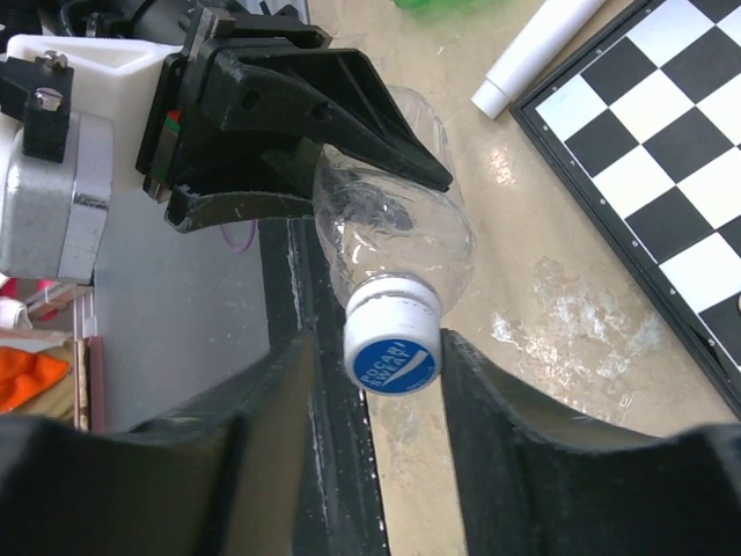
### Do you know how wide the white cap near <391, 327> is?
28 mm.

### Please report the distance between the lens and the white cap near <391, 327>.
128 mm.

